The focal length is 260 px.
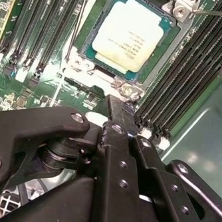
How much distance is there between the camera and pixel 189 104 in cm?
23.4

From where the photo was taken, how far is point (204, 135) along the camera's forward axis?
221 millimetres

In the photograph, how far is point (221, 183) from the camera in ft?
0.593

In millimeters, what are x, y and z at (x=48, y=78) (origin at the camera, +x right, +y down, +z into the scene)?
(-52, -27, 218)

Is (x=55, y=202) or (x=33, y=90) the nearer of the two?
(x=55, y=202)

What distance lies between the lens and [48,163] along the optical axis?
0.105 meters

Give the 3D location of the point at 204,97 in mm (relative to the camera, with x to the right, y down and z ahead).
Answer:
(82, -11, 234)

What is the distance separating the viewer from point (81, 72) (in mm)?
210

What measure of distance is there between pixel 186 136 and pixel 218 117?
0.116ft

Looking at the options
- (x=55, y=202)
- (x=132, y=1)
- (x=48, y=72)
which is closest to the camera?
(x=55, y=202)

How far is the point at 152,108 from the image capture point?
0.236 meters

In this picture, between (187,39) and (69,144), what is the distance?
14.6 centimetres

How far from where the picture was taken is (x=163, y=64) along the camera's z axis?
218mm

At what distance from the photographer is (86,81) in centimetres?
20.9

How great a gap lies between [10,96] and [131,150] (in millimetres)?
140

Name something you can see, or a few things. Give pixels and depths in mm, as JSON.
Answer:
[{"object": "cpu cover", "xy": [171, 47], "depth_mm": 212}]

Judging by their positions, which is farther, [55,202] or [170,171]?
[170,171]

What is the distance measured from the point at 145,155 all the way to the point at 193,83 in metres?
0.127
